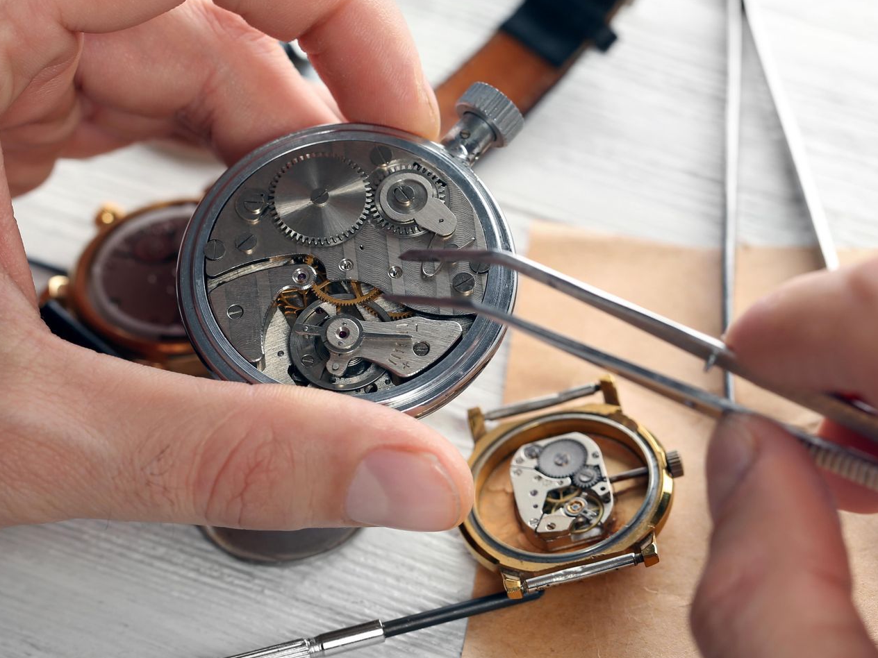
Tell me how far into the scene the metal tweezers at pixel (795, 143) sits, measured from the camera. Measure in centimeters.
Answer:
about 28.1 centimeters
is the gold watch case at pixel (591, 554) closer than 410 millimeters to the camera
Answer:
yes
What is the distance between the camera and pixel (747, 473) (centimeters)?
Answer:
about 19.5 centimeters
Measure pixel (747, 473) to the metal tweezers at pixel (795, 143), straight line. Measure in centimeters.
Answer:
about 10.1 centimeters
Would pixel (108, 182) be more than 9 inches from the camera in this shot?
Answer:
yes
